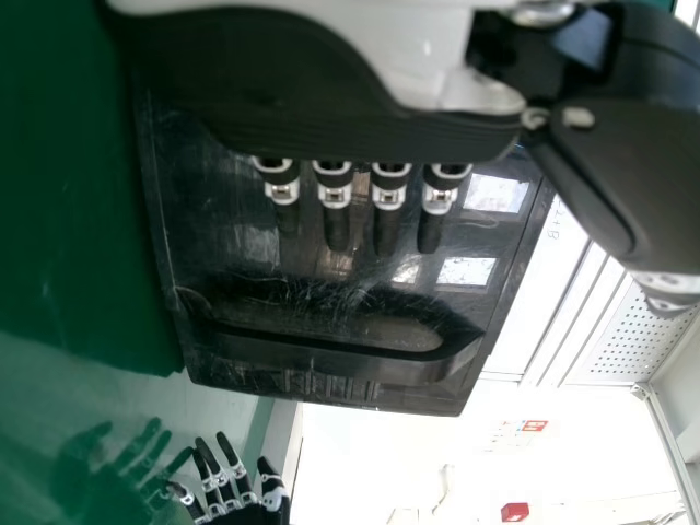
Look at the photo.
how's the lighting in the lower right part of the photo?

it's very bright and looks washed out there.

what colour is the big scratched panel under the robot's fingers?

it's black.

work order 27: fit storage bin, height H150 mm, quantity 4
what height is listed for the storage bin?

H150 mm

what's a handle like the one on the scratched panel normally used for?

gripping and pulling or lifting

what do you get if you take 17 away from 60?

43

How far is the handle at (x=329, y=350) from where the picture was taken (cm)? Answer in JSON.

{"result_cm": 26.3}

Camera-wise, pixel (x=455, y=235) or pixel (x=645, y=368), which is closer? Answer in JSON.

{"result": "pixel (x=455, y=235)"}

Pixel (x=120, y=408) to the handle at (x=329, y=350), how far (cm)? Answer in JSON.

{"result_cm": 15.2}

